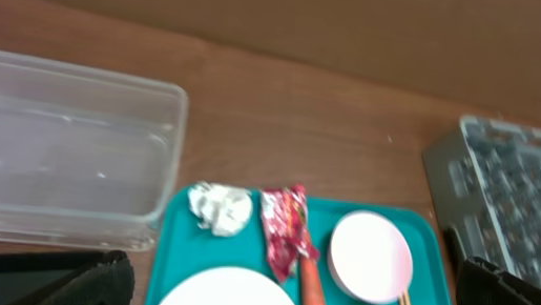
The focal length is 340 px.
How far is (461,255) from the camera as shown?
19.97 inches

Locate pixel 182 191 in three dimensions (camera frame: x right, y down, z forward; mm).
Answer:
(-118, 53, 470)

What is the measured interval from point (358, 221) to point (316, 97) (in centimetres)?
26.8

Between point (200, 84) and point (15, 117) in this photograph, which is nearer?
point (15, 117)

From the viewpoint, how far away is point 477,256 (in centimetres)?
48.0

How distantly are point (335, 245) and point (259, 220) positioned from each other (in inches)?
4.39

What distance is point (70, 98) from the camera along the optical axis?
476 mm

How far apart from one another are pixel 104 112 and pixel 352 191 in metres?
0.39

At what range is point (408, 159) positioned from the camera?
62.1 cm

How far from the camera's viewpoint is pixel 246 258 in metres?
0.46

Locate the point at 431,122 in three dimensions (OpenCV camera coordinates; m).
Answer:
(0.337, -0.063, 0.690)

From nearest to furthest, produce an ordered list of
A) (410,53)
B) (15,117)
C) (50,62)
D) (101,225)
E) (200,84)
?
(101,225) → (50,62) → (15,117) → (200,84) → (410,53)

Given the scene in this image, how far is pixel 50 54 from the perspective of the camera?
0.56 metres

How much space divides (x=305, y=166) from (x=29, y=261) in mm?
375

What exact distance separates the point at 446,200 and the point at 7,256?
60.6 centimetres

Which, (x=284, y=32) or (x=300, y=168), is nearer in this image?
(x=300, y=168)

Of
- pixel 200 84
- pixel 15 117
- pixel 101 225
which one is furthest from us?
pixel 200 84

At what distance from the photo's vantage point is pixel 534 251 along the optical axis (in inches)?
21.32

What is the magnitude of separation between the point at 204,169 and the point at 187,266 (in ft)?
0.47

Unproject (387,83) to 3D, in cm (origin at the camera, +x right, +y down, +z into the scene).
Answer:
(25.1, -14.8, 71.5)

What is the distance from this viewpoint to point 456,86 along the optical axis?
705mm

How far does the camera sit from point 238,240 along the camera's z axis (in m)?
0.47
